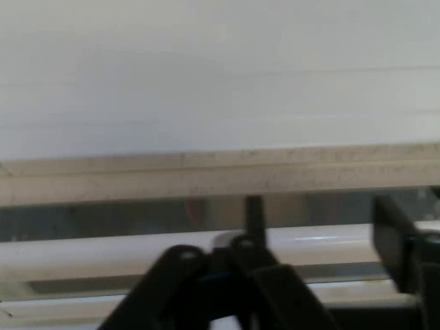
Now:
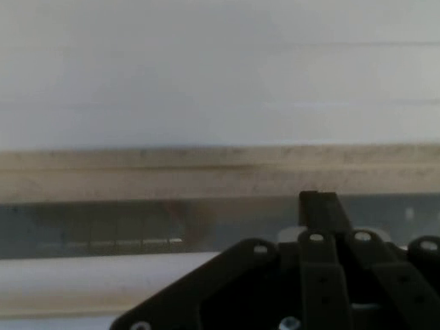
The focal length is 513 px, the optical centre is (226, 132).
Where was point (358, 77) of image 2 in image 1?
[345, 95]
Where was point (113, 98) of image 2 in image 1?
[157, 115]
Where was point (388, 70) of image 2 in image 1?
[368, 88]
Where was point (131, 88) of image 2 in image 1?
[170, 108]
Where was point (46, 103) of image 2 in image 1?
[106, 120]
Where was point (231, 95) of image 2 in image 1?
[247, 111]
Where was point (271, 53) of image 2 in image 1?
[277, 78]
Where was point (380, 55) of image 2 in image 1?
[362, 78]
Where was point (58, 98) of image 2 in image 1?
[115, 116]
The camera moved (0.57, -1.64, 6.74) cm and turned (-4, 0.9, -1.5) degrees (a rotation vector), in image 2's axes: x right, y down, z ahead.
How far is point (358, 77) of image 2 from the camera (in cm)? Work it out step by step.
Match in image 1: (345, 95)
Lens distortion: small
With the camera's turn undone = (345, 95) rotated by (4, -0.9, 1.5) degrees = (339, 62)
Shift in x = 339 − 358 = -19 px
Pixels from centre = 339 − 226 = 113 px
Depth = (focal length × move right − pixels from centre × move ahead) ÷ shift = (513 × 0.57 − 113 × 6.74) ÷ (-19) = (292.41 − 761.62) ÷ (-19) = -469.21 ÷ (-19) = 24.7 cm
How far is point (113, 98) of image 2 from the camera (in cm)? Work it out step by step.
Match in image 1: (157, 115)
Lens distortion: small
With the camera's turn undone = (157, 115) rotated by (4, -0.9, 1.5) degrees = (149, 77)
Shift in x = 149 − 113 = 36 px
Pixels from centre = 149 − 226 = -77 px
Depth = (focal length × move right − pixels from centre × move ahead) ÷ shift = (513 × 0.57 − (-77) × 6.74) ÷ 36 = (292.41 − (-518.98)) ÷ 36 = 811.39 ÷ 36 = 22.5 cm
